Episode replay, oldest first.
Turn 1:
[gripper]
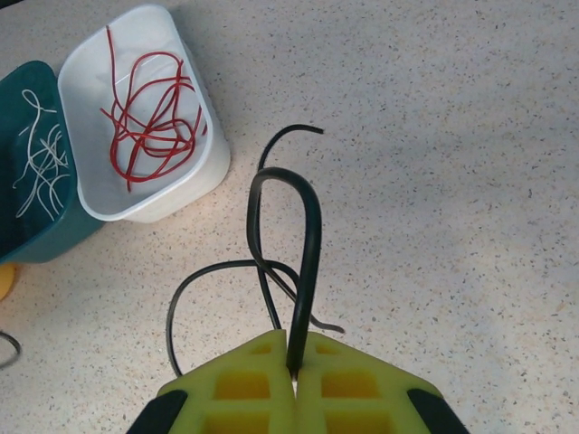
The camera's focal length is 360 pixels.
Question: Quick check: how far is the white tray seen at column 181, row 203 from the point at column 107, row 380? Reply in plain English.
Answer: Between the white tray seen at column 181, row 203 and the point at column 107, row 380, the distance is 20.4 centimetres.

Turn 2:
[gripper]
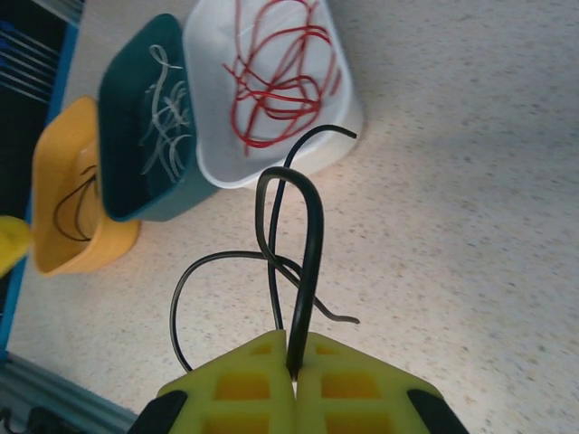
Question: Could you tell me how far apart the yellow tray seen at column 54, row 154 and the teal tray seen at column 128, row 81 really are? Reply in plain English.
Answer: Taking depth into account, the yellow tray seen at column 54, row 154 and the teal tray seen at column 128, row 81 are 18.2 centimetres apart.

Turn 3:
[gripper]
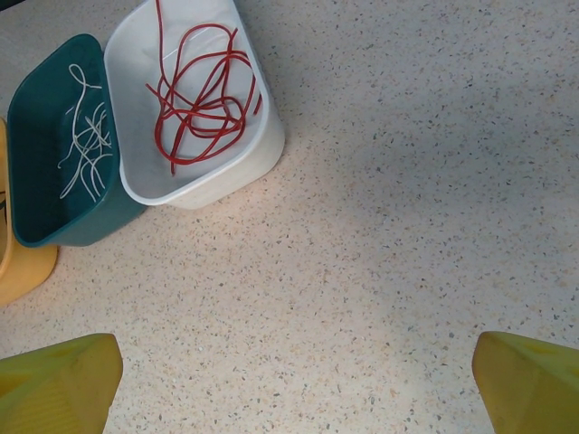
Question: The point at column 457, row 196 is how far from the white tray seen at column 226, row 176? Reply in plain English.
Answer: From the white tray seen at column 226, row 176 to the point at column 457, row 196 it is 19.0 centimetres.

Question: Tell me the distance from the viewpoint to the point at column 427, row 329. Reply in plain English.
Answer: From the look of it, the point at column 427, row 329 is 26.4 centimetres from the camera.

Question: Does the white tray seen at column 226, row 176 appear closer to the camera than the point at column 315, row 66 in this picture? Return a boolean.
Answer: true

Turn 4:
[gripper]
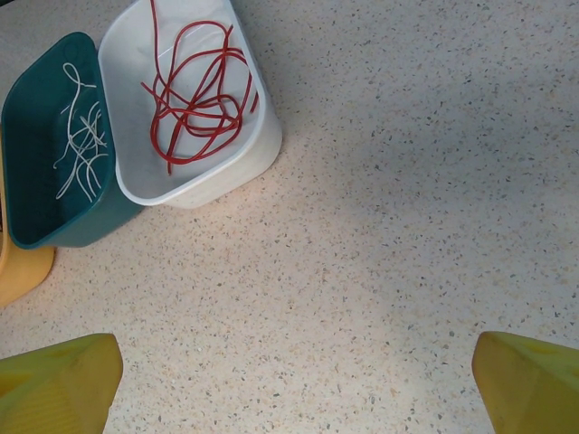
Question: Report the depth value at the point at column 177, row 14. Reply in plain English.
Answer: Seen from the camera, the point at column 177, row 14 lies at a depth of 40.4 centimetres.

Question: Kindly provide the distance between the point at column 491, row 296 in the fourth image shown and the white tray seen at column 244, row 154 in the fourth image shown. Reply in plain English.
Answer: In the real scene, the point at column 491, row 296 in the fourth image shown and the white tray seen at column 244, row 154 in the fourth image shown are separated by 21.3 centimetres, point to point.

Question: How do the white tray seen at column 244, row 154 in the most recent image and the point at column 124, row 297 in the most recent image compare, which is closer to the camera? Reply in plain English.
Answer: In the depth comparison of the white tray seen at column 244, row 154 in the most recent image and the point at column 124, row 297 in the most recent image, the closer one is the white tray seen at column 244, row 154 in the most recent image.

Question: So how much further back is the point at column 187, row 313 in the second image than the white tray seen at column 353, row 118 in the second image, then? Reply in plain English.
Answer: Relative to the camera, the point at column 187, row 313 in the second image is deeper than the white tray seen at column 353, row 118 in the second image by 11.3 centimetres.

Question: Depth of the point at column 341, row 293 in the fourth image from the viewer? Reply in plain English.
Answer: The point at column 341, row 293 in the fourth image sits 29.2 centimetres from the camera.

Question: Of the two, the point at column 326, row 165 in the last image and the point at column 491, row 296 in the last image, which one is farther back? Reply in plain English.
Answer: Comparing the point at column 326, row 165 in the last image with the point at column 491, row 296 in the last image, the object at greater depth is the point at column 326, row 165 in the last image.

